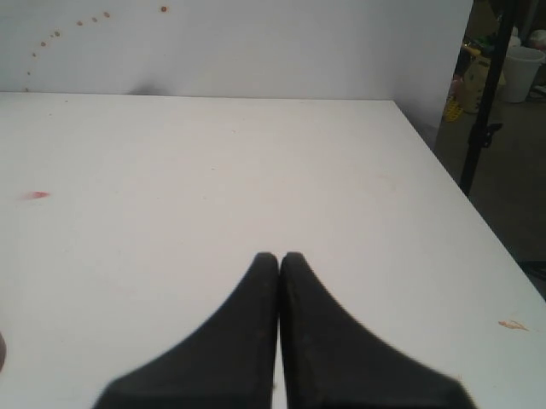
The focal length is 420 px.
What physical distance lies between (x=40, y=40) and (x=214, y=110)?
0.917 feet

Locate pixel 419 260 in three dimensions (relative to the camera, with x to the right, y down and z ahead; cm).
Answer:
(13.8, 6.7, 39.5)

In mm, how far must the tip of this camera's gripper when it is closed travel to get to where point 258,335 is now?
48

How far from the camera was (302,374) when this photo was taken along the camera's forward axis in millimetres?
60

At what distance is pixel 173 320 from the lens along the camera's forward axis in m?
0.32

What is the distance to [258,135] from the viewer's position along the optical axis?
60.0 cm

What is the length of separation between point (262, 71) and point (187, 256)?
39.6 centimetres

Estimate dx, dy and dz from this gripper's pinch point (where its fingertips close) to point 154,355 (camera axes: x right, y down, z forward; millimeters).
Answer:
(-84, 84, 179)

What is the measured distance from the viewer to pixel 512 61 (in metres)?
2.63

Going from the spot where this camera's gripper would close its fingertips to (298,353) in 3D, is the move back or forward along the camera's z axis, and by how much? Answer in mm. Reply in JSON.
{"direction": "back", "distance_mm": 52}

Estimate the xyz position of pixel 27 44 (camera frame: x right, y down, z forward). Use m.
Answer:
(-0.372, -0.219, 0.646)

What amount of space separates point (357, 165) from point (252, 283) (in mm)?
459

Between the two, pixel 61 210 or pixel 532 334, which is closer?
pixel 532 334

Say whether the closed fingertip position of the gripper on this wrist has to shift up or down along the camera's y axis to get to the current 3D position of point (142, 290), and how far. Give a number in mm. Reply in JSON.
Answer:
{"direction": "down", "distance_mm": 50}

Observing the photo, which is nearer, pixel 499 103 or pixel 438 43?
pixel 438 43

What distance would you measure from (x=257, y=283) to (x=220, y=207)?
0.36 m

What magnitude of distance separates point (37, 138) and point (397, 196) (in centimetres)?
46.6

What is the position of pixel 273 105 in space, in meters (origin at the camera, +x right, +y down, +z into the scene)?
(0.002, -0.138, 0.695)

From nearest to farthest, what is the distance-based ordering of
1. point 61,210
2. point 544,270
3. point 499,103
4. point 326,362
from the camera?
point 326,362 < point 61,210 < point 544,270 < point 499,103

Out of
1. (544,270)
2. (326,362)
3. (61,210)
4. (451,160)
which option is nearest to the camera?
(326,362)

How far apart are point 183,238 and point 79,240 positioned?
95 mm

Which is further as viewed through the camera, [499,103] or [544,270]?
[499,103]

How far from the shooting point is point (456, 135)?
90.21 inches

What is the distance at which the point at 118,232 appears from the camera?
40.9 cm

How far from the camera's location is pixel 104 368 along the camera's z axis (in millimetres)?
289

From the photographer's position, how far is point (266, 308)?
0.278 feet

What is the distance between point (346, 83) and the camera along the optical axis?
2.310 feet
